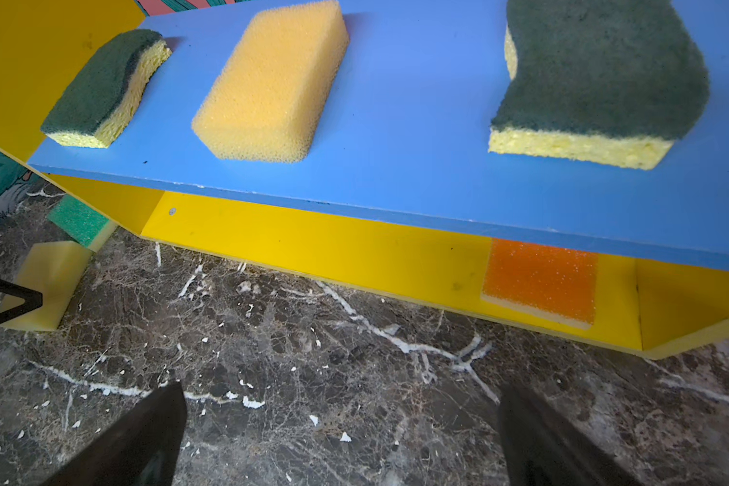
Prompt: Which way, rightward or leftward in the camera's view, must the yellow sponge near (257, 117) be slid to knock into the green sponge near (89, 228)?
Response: leftward

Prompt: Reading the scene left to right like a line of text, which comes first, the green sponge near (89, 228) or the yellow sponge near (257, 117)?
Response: the green sponge

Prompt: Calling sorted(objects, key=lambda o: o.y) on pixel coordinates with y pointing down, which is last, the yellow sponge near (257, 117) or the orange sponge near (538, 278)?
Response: the orange sponge

